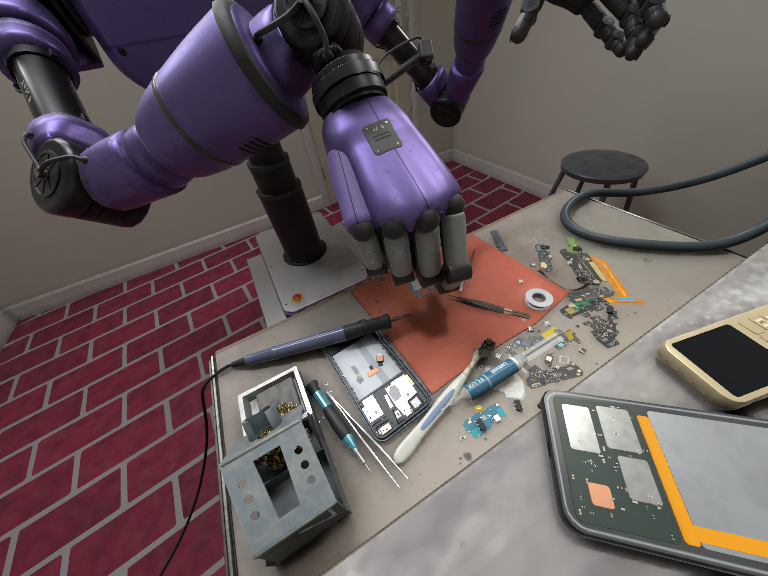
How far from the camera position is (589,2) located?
543mm

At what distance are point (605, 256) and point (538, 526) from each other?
1.493 feet

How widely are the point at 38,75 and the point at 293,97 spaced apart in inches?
20.56

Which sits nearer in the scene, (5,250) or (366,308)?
(366,308)

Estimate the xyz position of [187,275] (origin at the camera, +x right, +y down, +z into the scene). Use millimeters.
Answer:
(-1253, -80, 1770)

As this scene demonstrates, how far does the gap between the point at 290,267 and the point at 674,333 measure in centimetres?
121.3

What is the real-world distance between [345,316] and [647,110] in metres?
1.711

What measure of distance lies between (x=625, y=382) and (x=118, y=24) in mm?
1043

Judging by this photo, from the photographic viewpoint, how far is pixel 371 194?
295mm

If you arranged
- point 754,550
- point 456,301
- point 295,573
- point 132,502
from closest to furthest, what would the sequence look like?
point 754,550 < point 295,573 < point 456,301 < point 132,502

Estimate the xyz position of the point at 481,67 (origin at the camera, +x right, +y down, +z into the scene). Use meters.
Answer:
(0.291, -0.658, 0.829)

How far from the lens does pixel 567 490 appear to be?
14.6cm

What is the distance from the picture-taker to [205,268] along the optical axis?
5.908 ft

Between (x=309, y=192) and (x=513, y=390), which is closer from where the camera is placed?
(x=513, y=390)

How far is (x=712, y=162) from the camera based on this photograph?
114.3 centimetres

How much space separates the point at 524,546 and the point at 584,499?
0.039 meters

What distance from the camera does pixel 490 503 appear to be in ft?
0.499

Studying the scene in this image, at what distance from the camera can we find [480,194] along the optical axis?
2.020m

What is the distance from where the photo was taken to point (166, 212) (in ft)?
5.612

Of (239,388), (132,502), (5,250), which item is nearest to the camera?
(239,388)

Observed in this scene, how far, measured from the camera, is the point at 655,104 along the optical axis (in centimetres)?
121.8

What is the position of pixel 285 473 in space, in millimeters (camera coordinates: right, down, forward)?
(-98, 184, 276)

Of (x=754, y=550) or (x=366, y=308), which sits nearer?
(x=754, y=550)
